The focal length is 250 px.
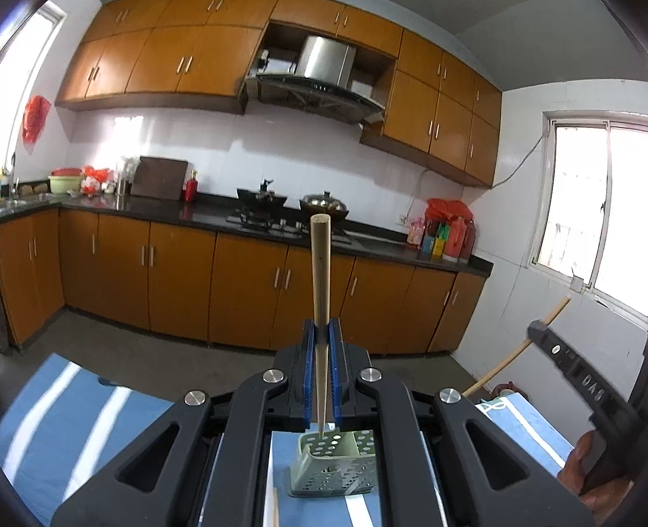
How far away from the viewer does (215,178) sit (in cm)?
158.0

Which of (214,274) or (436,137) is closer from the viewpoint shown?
(214,274)

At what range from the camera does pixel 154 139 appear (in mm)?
1377

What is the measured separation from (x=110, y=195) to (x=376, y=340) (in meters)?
2.077

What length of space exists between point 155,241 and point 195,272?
0.907 feet

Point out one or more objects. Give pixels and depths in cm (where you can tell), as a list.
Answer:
- chopstick (321, 291)
- blue striped cloth (76, 406)
- green perforated utensil holder (333, 472): 21.6 cm

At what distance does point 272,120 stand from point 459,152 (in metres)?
1.373

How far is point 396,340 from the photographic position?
5.407 feet

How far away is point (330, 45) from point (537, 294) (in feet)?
6.946

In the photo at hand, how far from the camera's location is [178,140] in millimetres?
1433

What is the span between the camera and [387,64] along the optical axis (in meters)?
1.355

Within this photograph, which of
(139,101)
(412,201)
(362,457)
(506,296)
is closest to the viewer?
(362,457)

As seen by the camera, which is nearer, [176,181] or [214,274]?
[214,274]

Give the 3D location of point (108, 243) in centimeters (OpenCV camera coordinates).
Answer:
(-117.5, -10.7, 101.9)

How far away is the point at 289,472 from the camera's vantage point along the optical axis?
0.276 meters

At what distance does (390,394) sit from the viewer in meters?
0.069

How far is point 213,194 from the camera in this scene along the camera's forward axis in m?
1.603

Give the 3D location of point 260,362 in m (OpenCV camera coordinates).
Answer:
(-0.370, 0.584, 1.389)
